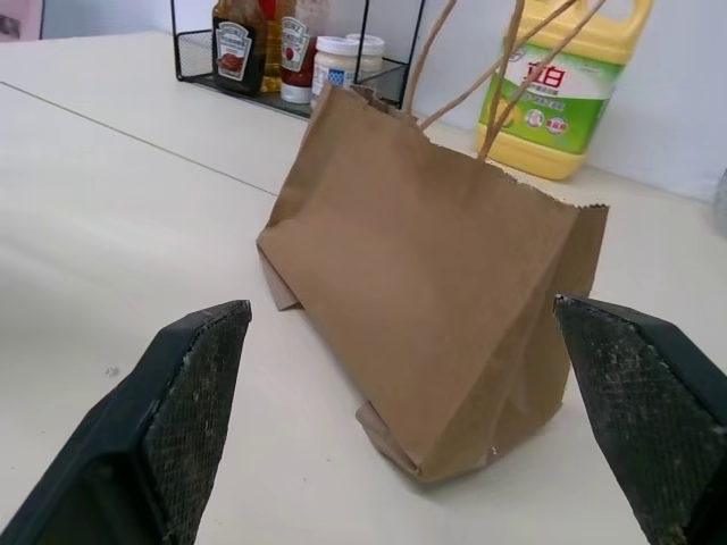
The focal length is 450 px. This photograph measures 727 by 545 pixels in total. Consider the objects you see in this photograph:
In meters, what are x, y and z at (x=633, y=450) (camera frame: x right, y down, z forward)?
(0.046, 0.030, 0.075)

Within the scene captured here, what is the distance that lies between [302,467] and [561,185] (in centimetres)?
53.3

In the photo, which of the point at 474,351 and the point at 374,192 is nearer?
the point at 474,351

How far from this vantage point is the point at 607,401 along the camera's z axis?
0.082m

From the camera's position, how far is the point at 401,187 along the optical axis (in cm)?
24.0

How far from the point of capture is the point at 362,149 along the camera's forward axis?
27.5cm

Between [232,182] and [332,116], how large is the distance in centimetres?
17.8

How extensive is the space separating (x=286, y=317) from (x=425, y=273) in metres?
0.119

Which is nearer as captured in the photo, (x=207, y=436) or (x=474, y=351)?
(x=207, y=436)

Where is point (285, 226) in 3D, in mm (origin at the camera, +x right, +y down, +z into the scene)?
(-53, -33, 329)

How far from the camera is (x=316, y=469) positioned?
21.2 cm

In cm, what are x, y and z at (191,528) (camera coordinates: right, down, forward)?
(-2.6, 4.1, 7.0)

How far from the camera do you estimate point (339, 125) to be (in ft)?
0.976

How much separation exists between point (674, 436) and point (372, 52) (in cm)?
67.3

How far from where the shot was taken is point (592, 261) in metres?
0.180

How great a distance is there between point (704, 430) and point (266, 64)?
2.384 ft

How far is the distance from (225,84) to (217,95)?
0.070ft

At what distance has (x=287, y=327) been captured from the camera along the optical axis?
0.958 feet

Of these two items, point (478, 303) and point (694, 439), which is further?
point (478, 303)

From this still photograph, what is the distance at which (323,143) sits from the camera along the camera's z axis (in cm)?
30.9

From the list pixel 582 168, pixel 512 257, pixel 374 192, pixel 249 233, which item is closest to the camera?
pixel 512 257

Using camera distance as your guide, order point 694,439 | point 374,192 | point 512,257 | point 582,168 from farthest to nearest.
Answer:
point 582,168, point 374,192, point 512,257, point 694,439

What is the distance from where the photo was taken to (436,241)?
0.699ft
